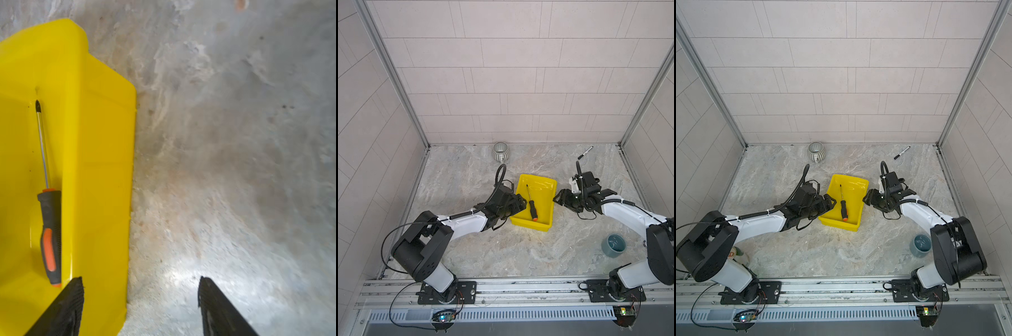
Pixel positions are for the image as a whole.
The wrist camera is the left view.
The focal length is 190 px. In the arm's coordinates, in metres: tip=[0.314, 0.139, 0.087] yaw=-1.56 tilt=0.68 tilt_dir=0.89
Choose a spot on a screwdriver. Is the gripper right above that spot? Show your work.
Screwdriver: pixel (49, 227)
Spot straight below the gripper: (185, 237)
Gap right in the picture ≈ -0.133 m
Gap up in the picture ≈ -0.004 m
Picture right, in the arm's axes = (cos(yaw), sin(yaw)) = (cos(-1.56), sin(-1.56)) = (0.011, -1.000)
Picture up, in the arm's axes = (-sin(yaw), cos(yaw)) = (1.000, 0.011)
Move = gap right × picture right + gap up × picture up = -0.133 × (0.011, -1.000) + (-0.004) × (1.000, 0.011) = (-0.005, 0.133) m
Target = tip + move = (0.314, 0.139) + (-0.005, 0.133) = (0.309, 0.272) m
Length of the move = √((-0.005)² + 0.133²) = 0.133 m
Lined up (within 0.02 m)? 0.133 ≥ 0.02, so no
